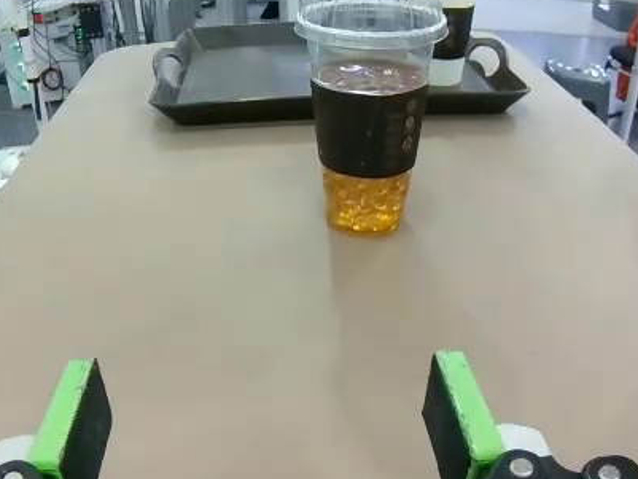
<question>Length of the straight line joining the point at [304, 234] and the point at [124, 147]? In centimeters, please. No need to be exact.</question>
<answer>Approximately 22 cm.</answer>
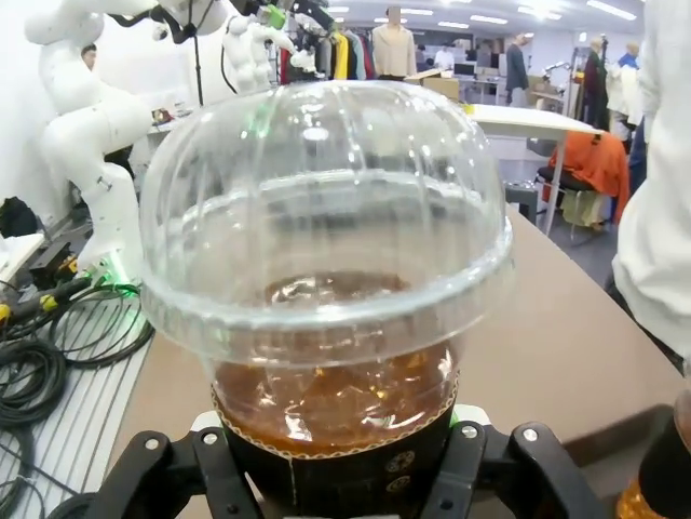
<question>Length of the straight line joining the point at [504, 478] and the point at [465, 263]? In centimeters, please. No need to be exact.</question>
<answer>Approximately 6 cm.</answer>
